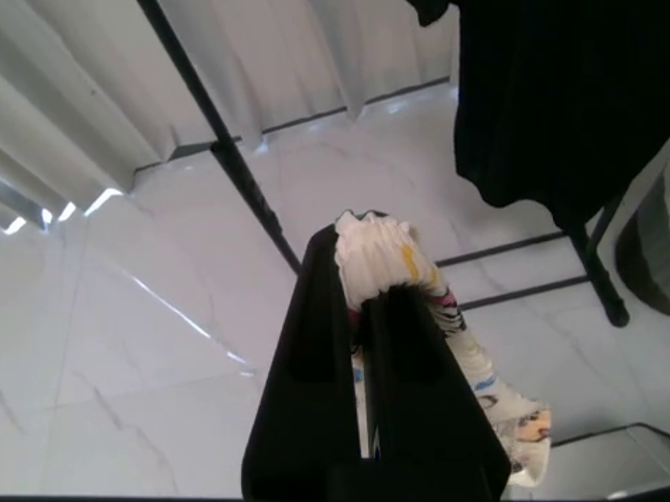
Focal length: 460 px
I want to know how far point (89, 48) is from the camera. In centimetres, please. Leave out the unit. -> 133.7
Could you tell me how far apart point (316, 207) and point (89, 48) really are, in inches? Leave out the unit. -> 33.6
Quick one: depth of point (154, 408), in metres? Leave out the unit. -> 1.279
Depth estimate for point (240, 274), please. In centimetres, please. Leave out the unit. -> 144.7
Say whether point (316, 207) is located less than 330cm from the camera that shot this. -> yes
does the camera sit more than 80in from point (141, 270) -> no
